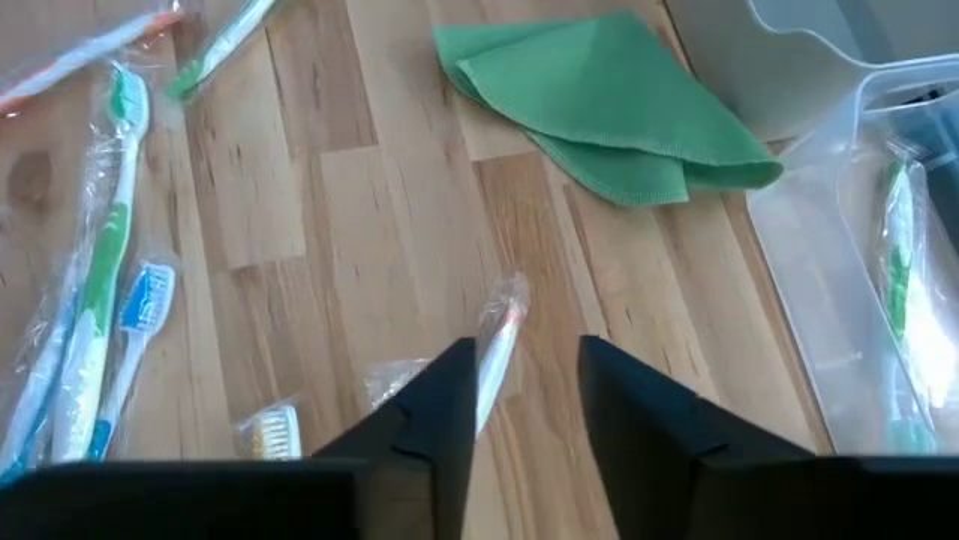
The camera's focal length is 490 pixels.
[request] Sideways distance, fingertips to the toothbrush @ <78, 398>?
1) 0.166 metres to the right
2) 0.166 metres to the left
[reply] 2
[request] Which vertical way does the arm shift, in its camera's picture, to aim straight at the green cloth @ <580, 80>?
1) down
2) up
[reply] 2
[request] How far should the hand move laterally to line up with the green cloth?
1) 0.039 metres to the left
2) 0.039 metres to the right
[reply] 2
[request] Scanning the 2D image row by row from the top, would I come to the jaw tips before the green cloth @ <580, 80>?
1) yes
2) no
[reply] 2
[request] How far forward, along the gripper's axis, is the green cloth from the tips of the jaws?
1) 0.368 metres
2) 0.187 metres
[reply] 2
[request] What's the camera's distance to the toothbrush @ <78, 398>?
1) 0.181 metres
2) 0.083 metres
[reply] 1
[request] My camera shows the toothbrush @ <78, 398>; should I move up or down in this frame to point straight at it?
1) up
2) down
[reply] 2
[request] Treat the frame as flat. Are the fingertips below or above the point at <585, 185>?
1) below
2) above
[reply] 1
